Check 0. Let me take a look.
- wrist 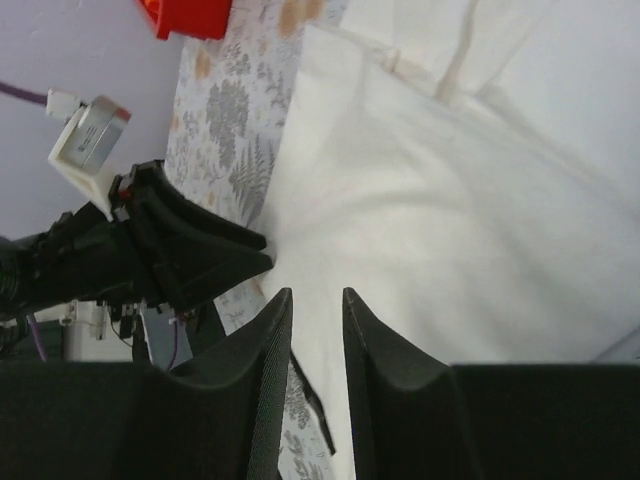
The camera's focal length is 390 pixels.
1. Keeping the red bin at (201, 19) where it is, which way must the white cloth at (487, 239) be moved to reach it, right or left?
Left.
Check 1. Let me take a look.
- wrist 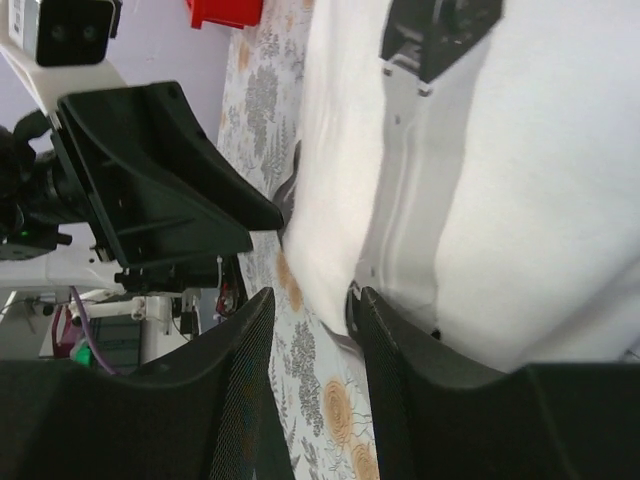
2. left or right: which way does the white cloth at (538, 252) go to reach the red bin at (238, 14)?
Left.
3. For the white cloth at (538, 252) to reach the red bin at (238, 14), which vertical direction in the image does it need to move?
Up.
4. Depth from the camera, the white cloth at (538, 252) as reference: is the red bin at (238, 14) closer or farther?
Farther.
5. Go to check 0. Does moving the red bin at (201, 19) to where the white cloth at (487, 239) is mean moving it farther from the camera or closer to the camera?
Closer.
